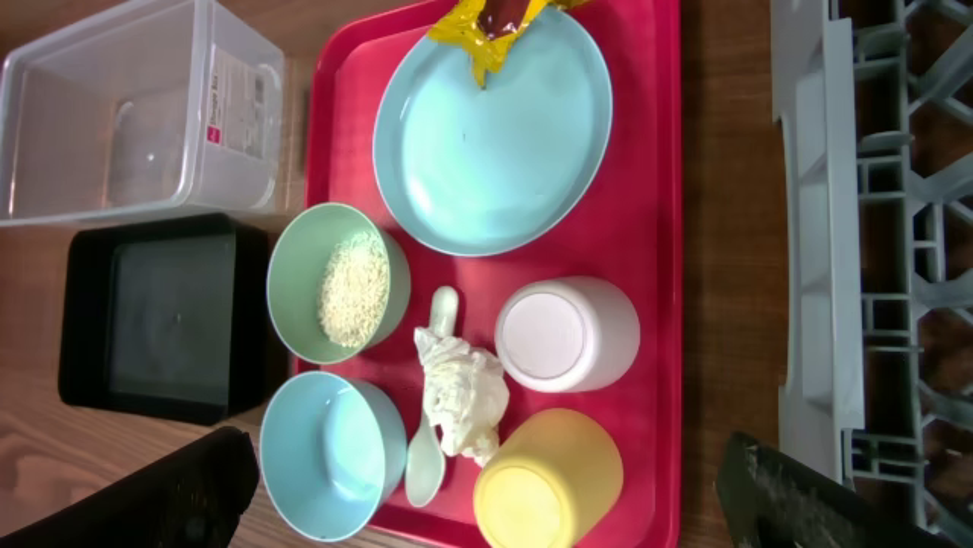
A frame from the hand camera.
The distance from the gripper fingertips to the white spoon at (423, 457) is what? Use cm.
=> 28.7 centimeters.
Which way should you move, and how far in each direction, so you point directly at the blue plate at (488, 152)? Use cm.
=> It needs 0.3 centimeters right and 0.0 centimeters up.
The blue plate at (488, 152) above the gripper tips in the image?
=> Yes.
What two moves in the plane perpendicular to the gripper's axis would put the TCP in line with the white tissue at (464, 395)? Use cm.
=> You'd move 1.3 centimeters left and 13.5 centimeters down.
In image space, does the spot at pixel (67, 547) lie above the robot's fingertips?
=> No.
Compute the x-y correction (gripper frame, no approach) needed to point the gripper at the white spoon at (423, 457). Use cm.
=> Shift 4.4 centimeters left and 20.1 centimeters down.
